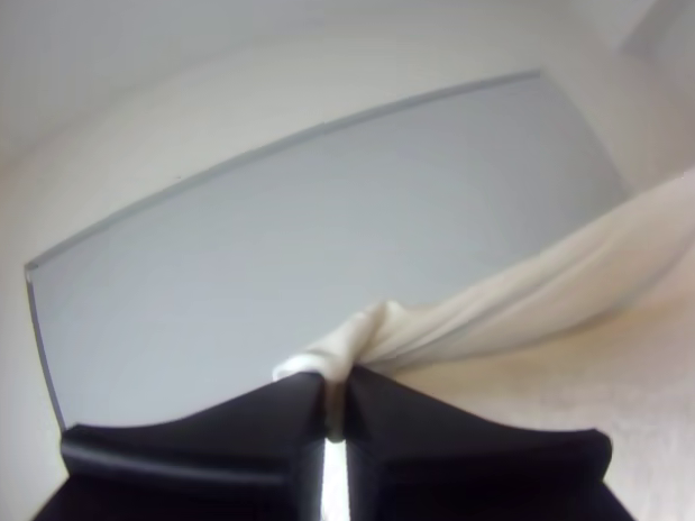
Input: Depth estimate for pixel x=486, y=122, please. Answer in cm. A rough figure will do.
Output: It's 102 cm away.
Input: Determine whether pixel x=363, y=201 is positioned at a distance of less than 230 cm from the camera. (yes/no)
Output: Yes.
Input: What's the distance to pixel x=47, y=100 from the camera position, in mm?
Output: 902 mm from the camera.
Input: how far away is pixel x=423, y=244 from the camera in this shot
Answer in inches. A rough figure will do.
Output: Estimated at 36 in.
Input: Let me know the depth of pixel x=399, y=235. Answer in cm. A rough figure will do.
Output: Estimated at 93 cm.
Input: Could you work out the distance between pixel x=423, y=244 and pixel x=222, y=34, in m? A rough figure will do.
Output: roughly 0.89 m
